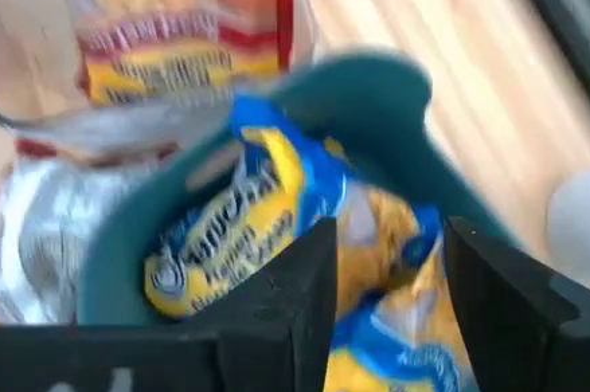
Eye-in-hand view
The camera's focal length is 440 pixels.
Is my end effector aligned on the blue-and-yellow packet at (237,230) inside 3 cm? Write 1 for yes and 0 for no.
0
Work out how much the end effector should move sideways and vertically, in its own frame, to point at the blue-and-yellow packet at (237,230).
left by 6.1 cm, then down by 3.8 cm
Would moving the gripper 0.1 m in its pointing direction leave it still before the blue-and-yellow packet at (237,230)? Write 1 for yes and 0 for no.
0
